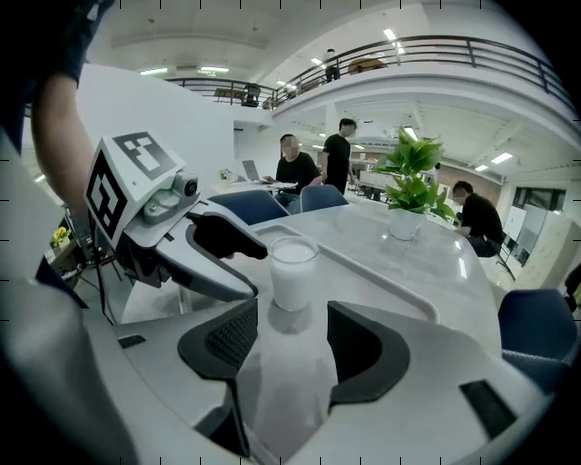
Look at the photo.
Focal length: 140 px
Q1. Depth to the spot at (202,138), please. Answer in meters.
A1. The camera is 1.97 meters from the spot at (202,138).

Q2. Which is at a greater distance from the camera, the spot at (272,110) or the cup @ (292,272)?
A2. It would be the spot at (272,110).

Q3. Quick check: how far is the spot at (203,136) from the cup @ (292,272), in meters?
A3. 3.07 meters

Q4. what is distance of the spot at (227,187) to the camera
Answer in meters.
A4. Its depth is about 1.21 meters.

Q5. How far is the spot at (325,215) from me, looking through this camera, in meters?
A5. The depth is 0.56 meters.

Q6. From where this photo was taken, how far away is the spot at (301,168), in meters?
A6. I'd say 1.48 meters.

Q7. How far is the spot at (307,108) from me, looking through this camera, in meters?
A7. Approximately 2.67 meters.

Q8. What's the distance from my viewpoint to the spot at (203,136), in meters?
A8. About 1.96 meters.

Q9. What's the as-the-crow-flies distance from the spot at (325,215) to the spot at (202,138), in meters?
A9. They're about 2.84 meters apart.

